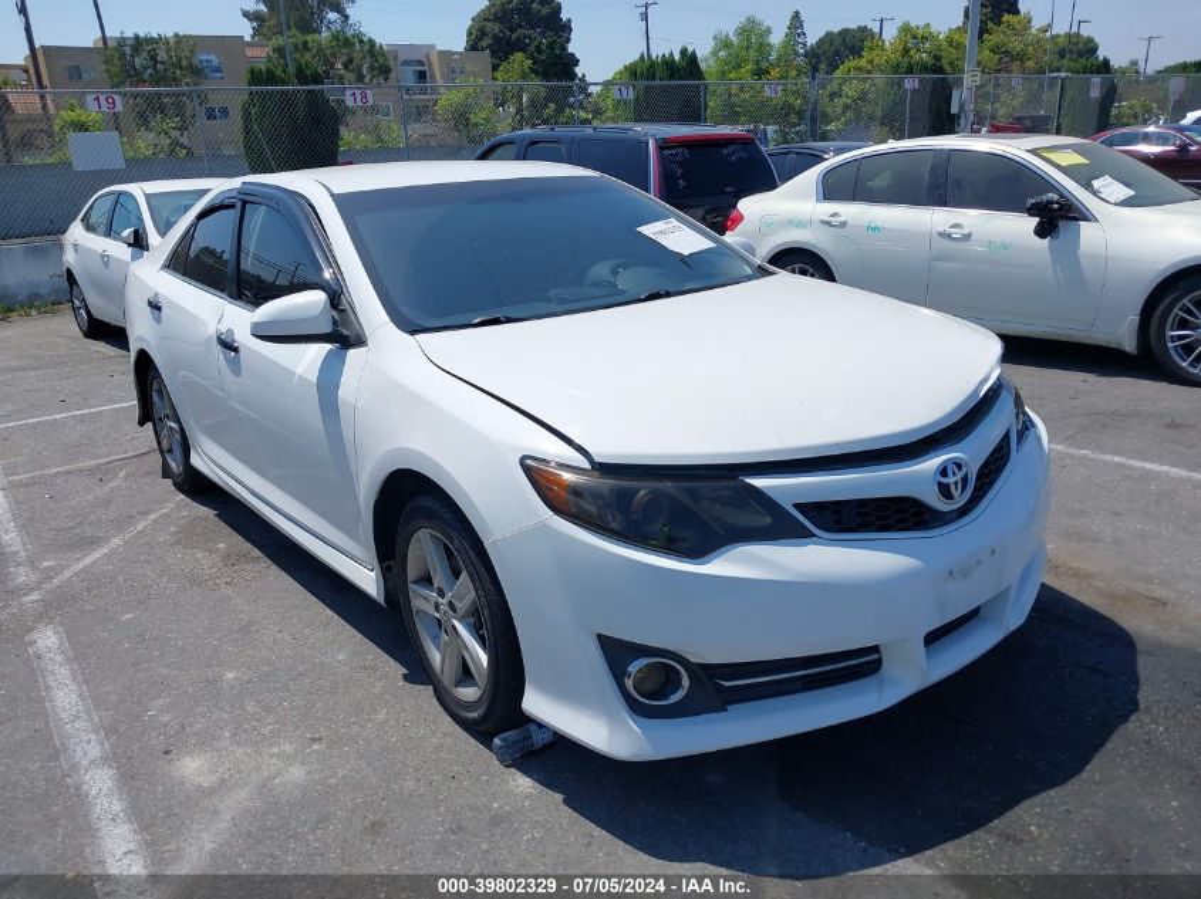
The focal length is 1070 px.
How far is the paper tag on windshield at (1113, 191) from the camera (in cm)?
724.2
